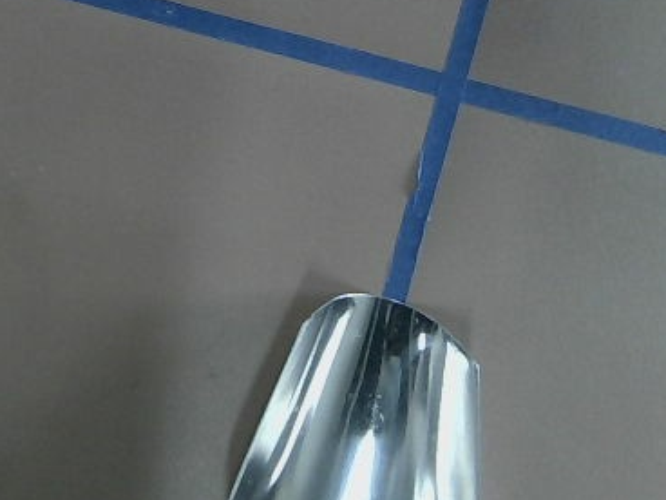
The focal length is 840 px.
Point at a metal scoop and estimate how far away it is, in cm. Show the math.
Position in the image: (355, 495)
Edges: (252, 445), (476, 445)
Size in pixels = 476 - 252 = 224 px
Physical size: about 8.8 cm
Distance = focal length * physical size / size in pixels = 840 * 8.8 / 224 = 33.0 cm
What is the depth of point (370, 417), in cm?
32.3
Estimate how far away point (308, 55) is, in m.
0.34
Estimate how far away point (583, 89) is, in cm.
33.8
